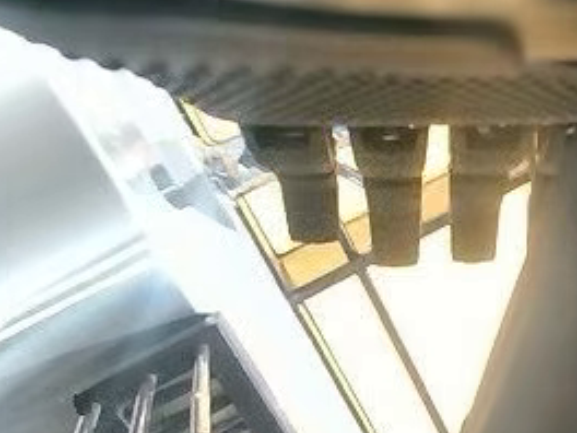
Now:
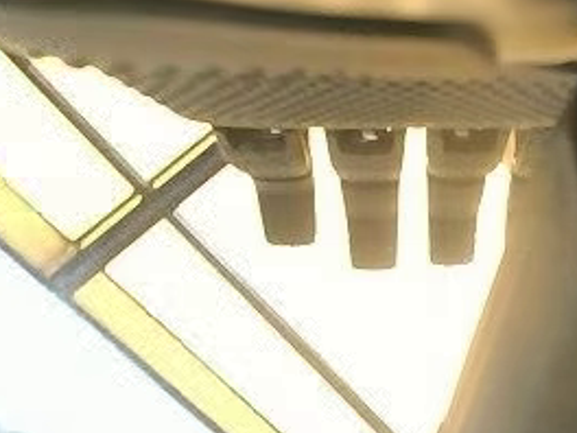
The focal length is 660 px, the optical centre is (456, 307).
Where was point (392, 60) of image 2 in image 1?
on the gripper
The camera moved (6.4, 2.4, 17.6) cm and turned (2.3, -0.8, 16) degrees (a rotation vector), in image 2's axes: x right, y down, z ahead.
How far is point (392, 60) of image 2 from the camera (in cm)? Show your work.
Same point in image 1: it moves with the camera, so can't triangulate
Depth ≈ 6.0 cm
